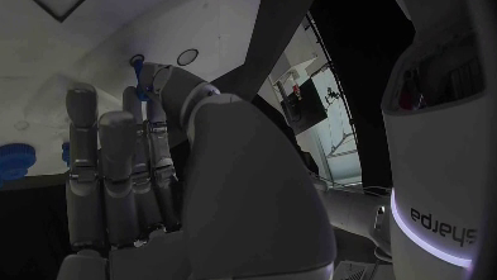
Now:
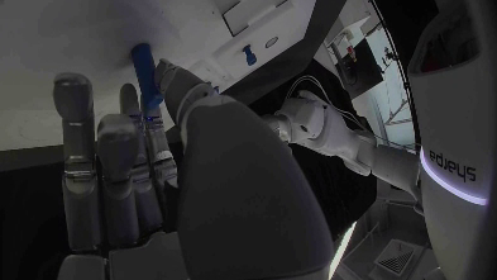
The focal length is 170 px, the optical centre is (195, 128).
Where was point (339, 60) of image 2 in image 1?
[284, 98]
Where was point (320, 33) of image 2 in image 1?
[266, 61]
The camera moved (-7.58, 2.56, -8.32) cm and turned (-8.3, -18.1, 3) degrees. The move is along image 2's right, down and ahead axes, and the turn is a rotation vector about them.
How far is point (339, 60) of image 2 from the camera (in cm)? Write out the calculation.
Match in image 1: (284, 98)
Lens distortion: too large to triangulate
Depth ≈ 125.4 cm
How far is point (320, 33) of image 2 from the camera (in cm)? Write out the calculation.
Match in image 1: (266, 61)
Lens distortion: too large to triangulate
Depth ≈ 30.7 cm
